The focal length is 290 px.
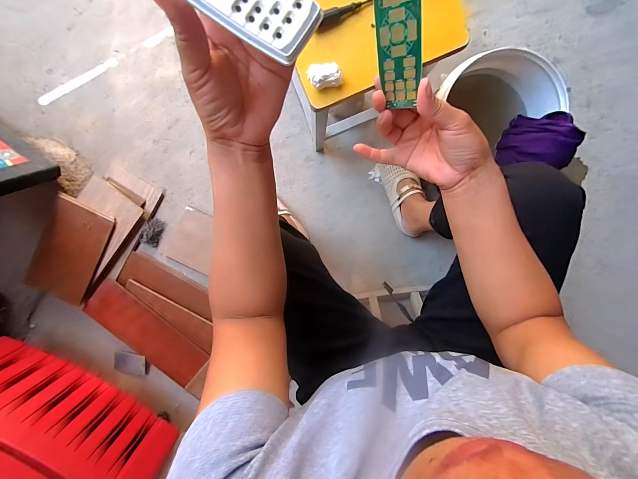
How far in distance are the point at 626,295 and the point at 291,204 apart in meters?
1.155

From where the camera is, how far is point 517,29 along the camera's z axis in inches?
31.14

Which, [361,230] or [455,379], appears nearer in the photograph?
[455,379]

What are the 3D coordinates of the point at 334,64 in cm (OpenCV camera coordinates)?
(2.1, -23.4, 38.3)

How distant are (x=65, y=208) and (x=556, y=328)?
1.116 m

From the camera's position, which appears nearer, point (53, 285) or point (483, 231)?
point (483, 231)

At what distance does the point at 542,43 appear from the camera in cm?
79.7

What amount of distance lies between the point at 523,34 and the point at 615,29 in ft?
0.808

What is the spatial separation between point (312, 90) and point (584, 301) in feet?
3.930

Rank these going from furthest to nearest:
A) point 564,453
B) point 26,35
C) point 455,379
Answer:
point 26,35
point 455,379
point 564,453

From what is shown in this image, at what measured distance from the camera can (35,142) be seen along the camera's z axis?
79.7 cm

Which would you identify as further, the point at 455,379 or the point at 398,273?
the point at 398,273

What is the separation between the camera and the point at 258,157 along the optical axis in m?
0.271

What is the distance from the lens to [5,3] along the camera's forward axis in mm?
779

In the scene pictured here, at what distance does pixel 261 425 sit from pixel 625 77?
1238mm

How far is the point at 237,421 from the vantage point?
0.217m

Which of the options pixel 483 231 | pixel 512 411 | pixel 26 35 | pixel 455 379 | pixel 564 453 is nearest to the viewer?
pixel 564 453

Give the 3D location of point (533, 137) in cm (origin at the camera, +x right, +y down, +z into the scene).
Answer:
(43.9, -20.8, 58.6)

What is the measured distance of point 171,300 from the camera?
902mm

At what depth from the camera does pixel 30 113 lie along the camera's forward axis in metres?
0.816

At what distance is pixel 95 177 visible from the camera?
0.810 metres

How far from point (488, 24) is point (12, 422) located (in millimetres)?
1493

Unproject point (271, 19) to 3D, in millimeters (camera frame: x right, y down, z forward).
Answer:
(-29, -133, 173)
